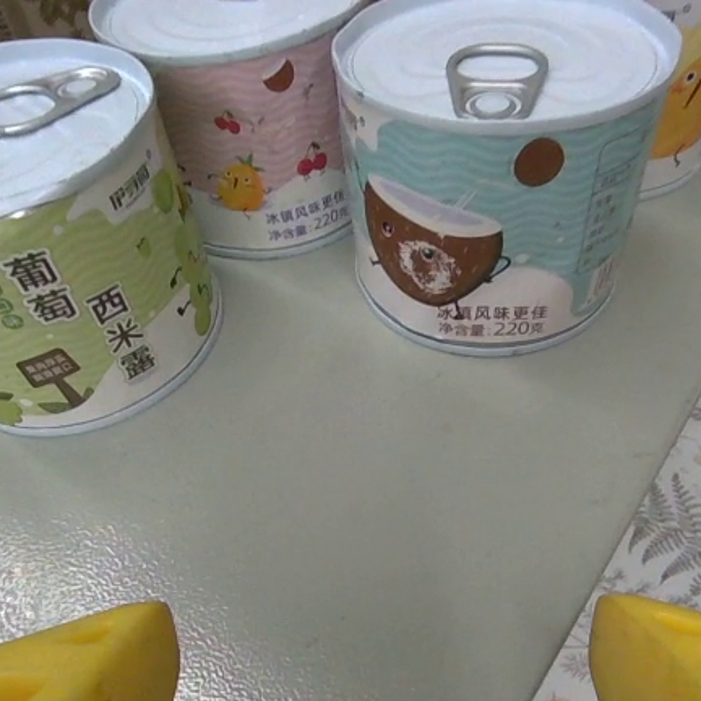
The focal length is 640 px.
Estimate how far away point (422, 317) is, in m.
0.159
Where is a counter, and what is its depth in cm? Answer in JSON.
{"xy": [339, 536], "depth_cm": 13.3}
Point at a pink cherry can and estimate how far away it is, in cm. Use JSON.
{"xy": [250, 146], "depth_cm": 16.4}
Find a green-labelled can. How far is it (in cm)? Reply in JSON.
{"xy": [31, 244], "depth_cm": 11.7}
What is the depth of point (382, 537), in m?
0.132
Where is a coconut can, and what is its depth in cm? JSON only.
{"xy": [502, 195], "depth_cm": 12.7}
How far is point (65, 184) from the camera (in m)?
0.114
